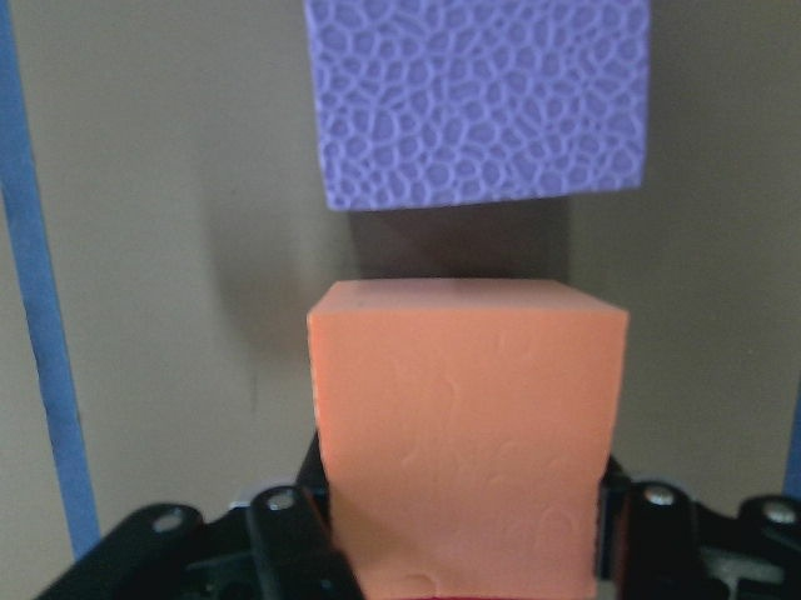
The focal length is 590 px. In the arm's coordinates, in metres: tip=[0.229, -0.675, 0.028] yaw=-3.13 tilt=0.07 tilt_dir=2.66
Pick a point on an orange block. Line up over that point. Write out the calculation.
Orange block: at (466, 393)
Going straight down, the gripper lands at: (452, 439)
Offset right in the image ~ -0.002 m
Offset up in the image ~ 0.029 m
Image right, in the arm's axes = (cos(yaw), sin(yaw)) = (cos(-3.13), sin(-3.13)) = (-1.000, -0.012)
Image up, in the arm's axes = (-sin(yaw), cos(yaw)) = (0.012, -1.000)
Move = offset right * image right + offset up * image up = -0.002 * (-1.000, -0.012) + 0.029 * (0.012, -1.000) = (0.002, -0.029) m
Goal = tip + move = (0.229, -0.675) + (0.002, -0.029) = (0.231, -0.704) m
Length of the move = sqrt(0.002**2 + (-0.029)**2) = 0.029 m
Already lined up (within 0.02 m)? 0.029 >= 0.02, so no
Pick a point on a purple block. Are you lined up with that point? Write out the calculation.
Purple block: at (452, 100)
Going straight down, the gripper lands at: (452, 439)
Offset right in the image ~ -0.004 m
Offset up in the image ~ 0.085 m
Image right, in the arm's axes = (cos(yaw), sin(yaw)) = (cos(-3.13), sin(-3.13)) = (-1.000, -0.012)
Image up, in the arm's axes = (-sin(yaw), cos(yaw)) = (0.012, -1.000)
Move = offset right * image right + offset up * image up = -0.004 * (-1.000, -0.012) + 0.085 * (0.012, -1.000) = (0.005, -0.085) m
Goal = tip + move = (0.229, -0.675) + (0.005, -0.085) = (0.234, -0.760) m
Length of the move = sqrt(0.005**2 + (-0.085)**2) = 0.085 m
Lined up (within 0.02 m)? 0.085 >= 0.02, so no
